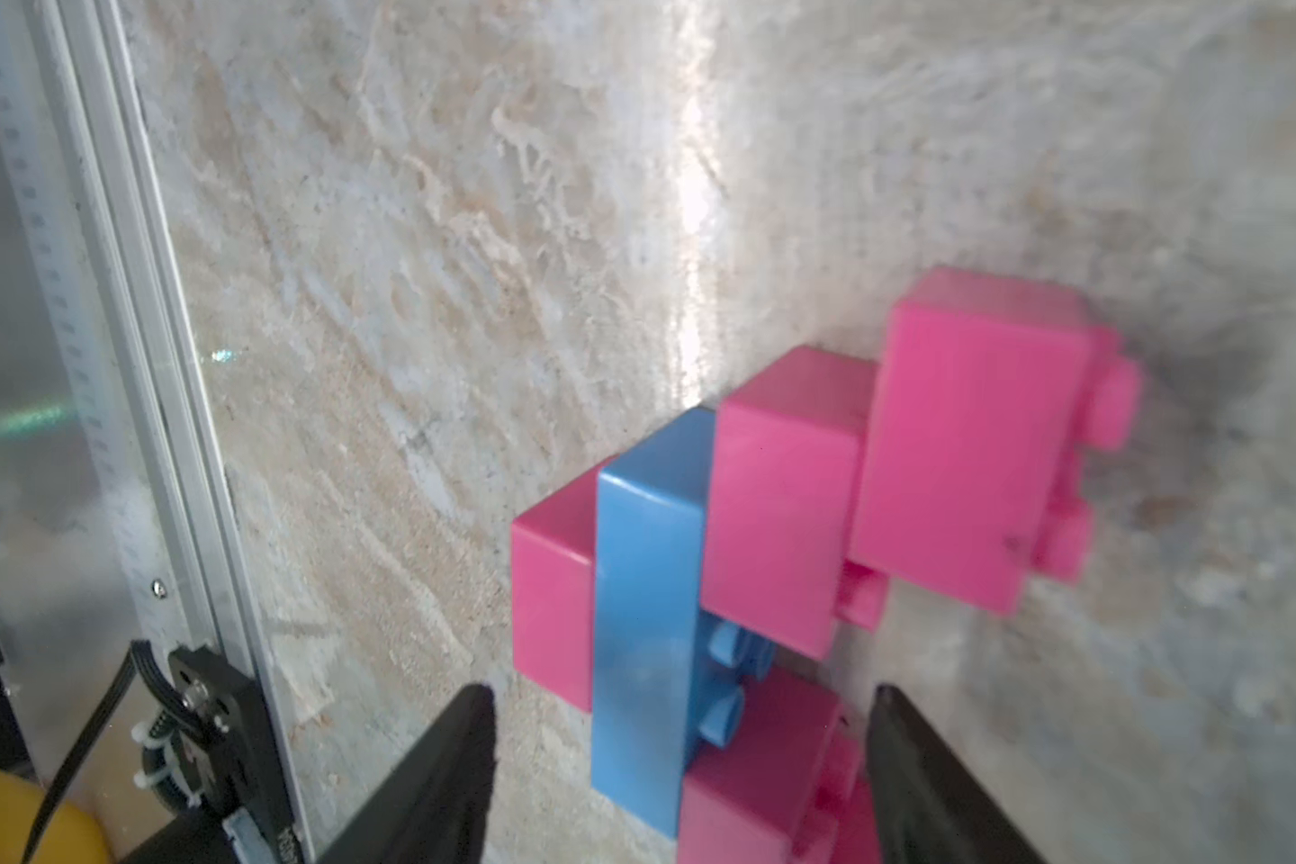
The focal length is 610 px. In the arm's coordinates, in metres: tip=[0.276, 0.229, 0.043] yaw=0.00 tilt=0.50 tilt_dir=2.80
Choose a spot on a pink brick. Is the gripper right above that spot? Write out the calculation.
Pink brick: pixel (762, 797)
Going straight down, the gripper lands at: (695, 718)
Gap right in the image ≈ 0.010 m
Gap up in the image ≈ -0.013 m
Image right, in the arm's axes = (cos(yaw), sin(yaw)) = (cos(0.00), sin(0.00)) = (1.000, 0.000)
Image up, in the arm's axes = (-sin(yaw), cos(yaw)) = (0.000, 1.000)
Move = gap right · image right + gap up · image up = 0.010 · (1.000, 0.000) + (-0.013) · (0.000, 1.000) = (0.010, -0.013) m
New position = tip + move = (0.276, 0.229) + (0.010, -0.013) = (0.286, 0.216) m
Length of the move = √(0.010² + (-0.013)²) = 0.016 m
Lined up (within 0.02 m)? 0.016 < 0.02, so yes
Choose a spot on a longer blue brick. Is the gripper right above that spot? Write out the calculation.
Longer blue brick: pixel (645, 582)
Going straight down, the gripper lands at: (695, 718)
Gap right in the image ≈ -0.009 m
Gap up in the image ≈ 0.020 m
Image right, in the arm's axes = (cos(yaw), sin(yaw)) = (cos(0.00), sin(0.00)) = (1.000, 0.000)
Image up, in the arm's axes = (-sin(yaw), cos(yaw)) = (0.000, 1.000)
Move = gap right · image right + gap up · image up = -0.009 · (1.000, 0.000) + 0.020 · (0.000, 1.000) = (-0.009, 0.020) m
New position = tip + move = (0.276, 0.229) + (-0.009, 0.020) = (0.267, 0.249) m
Length of the move = √((-0.009)² + 0.020²) = 0.022 m
Lined up (within 0.02 m)? 0.022 ≥ 0.02, so no
